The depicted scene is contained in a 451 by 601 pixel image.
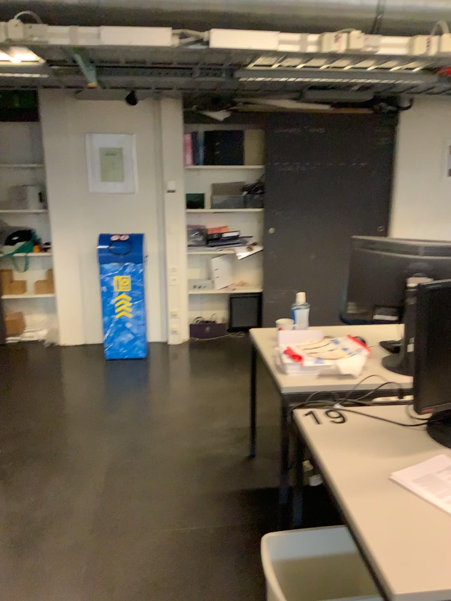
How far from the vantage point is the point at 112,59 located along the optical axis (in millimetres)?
2857

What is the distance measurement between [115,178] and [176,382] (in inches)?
76.0

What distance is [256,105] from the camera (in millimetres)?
4250

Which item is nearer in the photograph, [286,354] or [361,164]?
[286,354]

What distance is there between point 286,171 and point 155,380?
227cm

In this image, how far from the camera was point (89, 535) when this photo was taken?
7.09 ft

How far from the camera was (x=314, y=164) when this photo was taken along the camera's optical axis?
4.69m

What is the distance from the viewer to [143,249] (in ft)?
14.8

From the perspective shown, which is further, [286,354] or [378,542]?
[286,354]

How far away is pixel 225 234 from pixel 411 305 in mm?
3385

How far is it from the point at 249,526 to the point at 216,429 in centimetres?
92

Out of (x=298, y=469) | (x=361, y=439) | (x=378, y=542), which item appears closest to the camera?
(x=378, y=542)

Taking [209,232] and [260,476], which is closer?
[260,476]

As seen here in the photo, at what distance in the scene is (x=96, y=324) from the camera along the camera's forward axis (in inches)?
189

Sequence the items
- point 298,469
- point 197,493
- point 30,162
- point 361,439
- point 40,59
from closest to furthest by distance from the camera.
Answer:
point 361,439
point 298,469
point 197,493
point 40,59
point 30,162

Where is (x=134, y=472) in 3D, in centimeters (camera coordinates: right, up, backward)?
(-49, -91, -264)

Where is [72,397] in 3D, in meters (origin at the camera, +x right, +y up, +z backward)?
(-1.10, -0.70, -3.58)

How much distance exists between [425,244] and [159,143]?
2.93 metres

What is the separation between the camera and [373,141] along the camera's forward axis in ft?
15.5

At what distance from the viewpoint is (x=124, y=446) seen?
2.90 m

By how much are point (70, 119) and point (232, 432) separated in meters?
3.02

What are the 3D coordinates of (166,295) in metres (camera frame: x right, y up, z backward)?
(-0.56, 0.03, -4.68)

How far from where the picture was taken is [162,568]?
1977 mm
